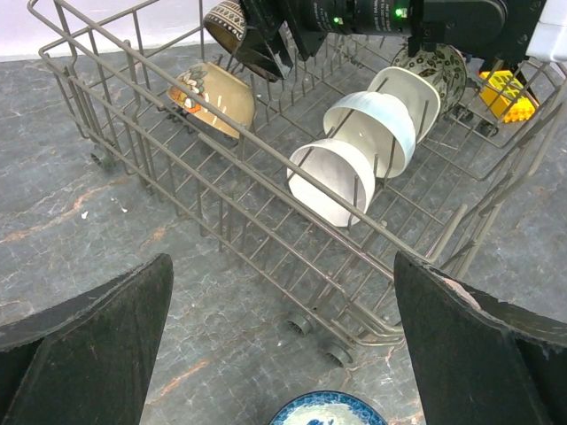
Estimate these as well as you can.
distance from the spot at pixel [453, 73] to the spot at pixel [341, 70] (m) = 0.218
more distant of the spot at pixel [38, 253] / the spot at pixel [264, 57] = spot at pixel [38, 253]
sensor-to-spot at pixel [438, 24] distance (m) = 0.276
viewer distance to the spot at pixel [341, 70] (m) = 0.693
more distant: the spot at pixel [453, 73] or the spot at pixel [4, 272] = spot at pixel [453, 73]
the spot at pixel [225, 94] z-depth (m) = 0.449
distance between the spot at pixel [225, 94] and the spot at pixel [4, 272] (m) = 0.322
